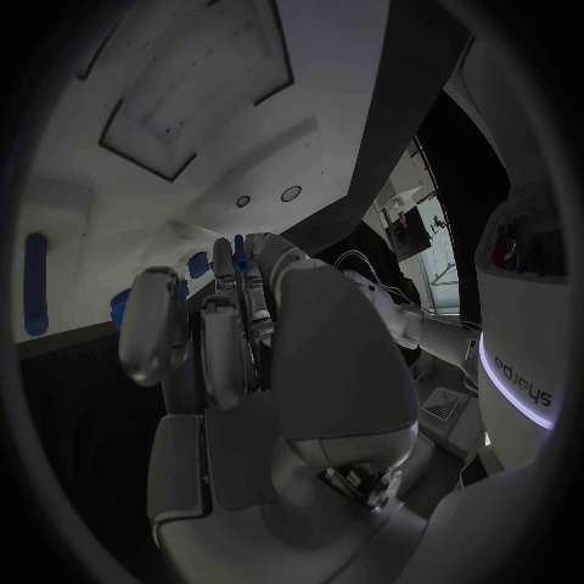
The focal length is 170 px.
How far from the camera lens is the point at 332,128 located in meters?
0.097

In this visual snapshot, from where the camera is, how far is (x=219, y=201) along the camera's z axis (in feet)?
0.373

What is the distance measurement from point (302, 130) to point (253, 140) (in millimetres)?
33

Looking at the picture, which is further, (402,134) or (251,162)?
(402,134)

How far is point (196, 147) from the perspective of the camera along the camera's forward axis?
5.5 centimetres

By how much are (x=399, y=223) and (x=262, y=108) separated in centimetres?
177.6

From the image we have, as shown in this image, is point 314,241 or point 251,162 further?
point 314,241

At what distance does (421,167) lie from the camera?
5.596ft

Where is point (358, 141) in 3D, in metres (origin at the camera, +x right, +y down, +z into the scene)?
(0.067, -0.114, 0.122)

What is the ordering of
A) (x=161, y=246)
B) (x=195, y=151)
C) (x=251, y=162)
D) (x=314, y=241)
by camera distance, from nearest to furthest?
(x=195, y=151)
(x=251, y=162)
(x=161, y=246)
(x=314, y=241)

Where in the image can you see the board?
[122,194]

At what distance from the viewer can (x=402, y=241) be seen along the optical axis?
139.9 cm

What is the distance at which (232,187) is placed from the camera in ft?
0.354

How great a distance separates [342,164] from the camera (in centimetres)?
15.0

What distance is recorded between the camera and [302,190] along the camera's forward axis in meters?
0.156

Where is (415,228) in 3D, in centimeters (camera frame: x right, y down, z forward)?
(119.5, -47.4, 121.2)

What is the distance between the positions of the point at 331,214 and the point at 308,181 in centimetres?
16.9

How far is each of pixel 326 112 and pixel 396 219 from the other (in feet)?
5.942
